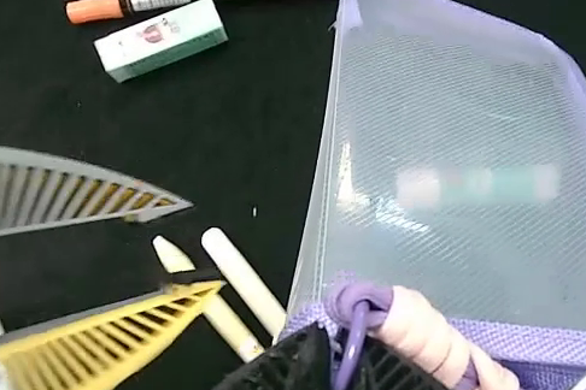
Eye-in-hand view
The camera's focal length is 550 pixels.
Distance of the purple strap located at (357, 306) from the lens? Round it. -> Looks like 5 inches.
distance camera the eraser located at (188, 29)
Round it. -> Somewhere near 11 inches.
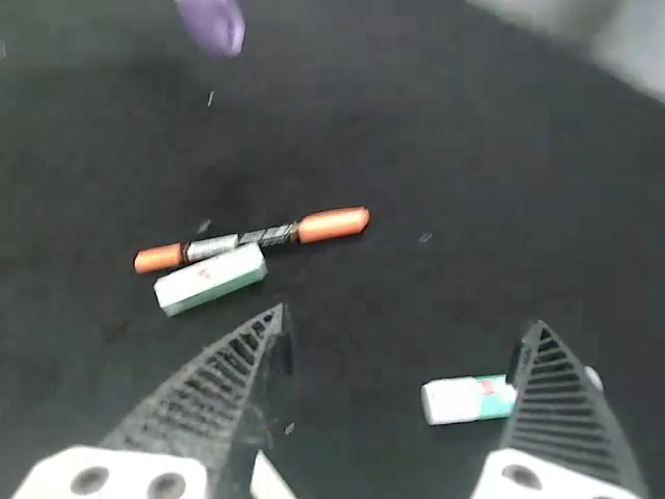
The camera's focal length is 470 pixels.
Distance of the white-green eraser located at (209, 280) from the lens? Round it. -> Looks like 11 inches.
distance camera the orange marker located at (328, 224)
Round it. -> Somewhere near 11 inches.
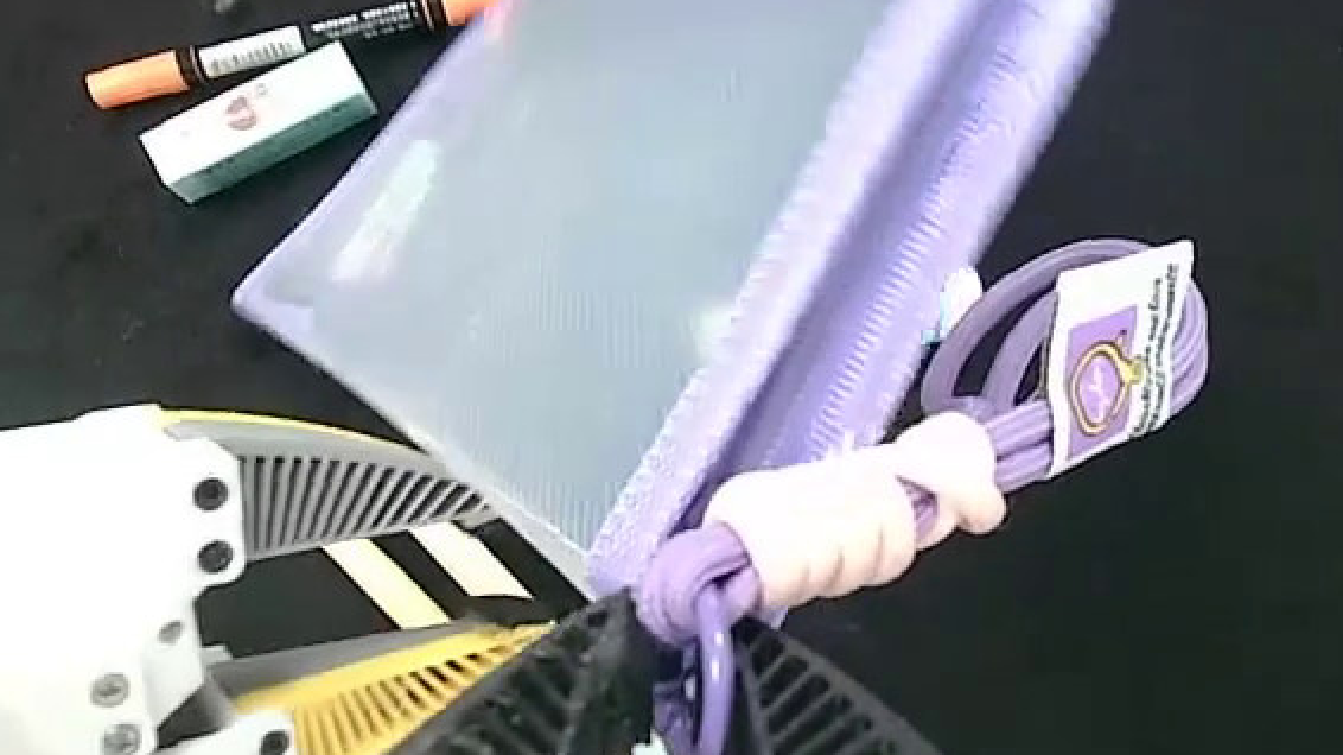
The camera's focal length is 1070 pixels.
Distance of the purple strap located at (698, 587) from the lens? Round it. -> Looks like 5 inches.
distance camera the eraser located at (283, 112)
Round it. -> Somewhere near 12 inches.
